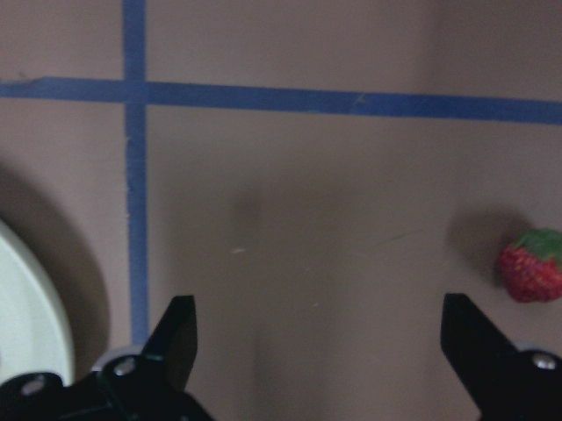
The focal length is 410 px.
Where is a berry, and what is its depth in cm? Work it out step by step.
Position in the image: (530, 267)
Opposite edges: (529, 230), (529, 302)
Span in pixels = 302 - 230 = 72 px
Real span ≈ 3.3 cm
Distance = focal length * real span / span in pixels = 410 * 3.3 / 72 = 18.8 cm
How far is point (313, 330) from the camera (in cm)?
21.7
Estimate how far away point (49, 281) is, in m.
0.193
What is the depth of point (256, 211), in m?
0.197
